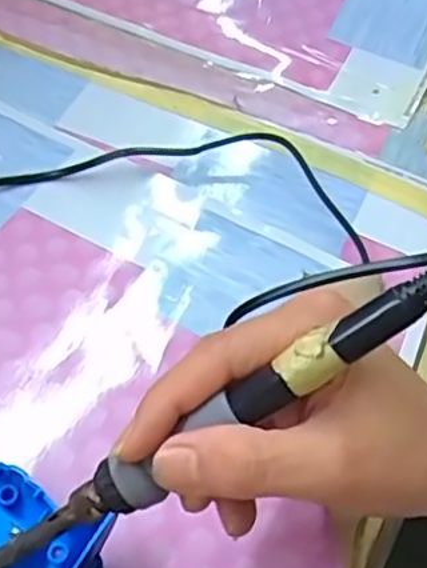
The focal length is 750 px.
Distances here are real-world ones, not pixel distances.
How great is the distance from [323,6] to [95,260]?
0.249 m

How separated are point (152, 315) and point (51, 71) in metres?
0.200

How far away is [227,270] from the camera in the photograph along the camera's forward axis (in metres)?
0.392

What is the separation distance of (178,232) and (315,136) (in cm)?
10.8

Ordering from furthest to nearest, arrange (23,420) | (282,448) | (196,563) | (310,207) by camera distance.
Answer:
(310,207) → (23,420) → (196,563) → (282,448)

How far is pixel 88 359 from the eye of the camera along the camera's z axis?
36.4 centimetres

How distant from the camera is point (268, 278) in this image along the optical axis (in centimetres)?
38.7

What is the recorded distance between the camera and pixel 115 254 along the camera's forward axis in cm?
39.9

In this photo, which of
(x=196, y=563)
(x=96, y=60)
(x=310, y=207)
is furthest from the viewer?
(x=96, y=60)

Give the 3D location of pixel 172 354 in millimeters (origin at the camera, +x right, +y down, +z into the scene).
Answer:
(-19, 33, 367)

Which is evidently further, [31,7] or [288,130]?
[31,7]

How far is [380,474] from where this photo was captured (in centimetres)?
23.5

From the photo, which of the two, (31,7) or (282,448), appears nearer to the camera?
(282,448)

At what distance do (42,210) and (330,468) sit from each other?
0.248 metres

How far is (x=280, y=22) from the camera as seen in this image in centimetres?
49.8

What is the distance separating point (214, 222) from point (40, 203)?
97 mm

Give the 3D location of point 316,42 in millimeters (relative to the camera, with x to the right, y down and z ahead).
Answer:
(70, -165, 493)

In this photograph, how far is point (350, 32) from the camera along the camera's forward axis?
490 mm

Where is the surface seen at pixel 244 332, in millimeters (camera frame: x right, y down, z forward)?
(10, 16, 244)

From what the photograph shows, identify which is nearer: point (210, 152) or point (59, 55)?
point (210, 152)

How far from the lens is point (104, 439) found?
1.121 feet

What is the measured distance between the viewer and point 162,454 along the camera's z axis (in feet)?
0.773

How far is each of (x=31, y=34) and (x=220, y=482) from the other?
0.378 meters
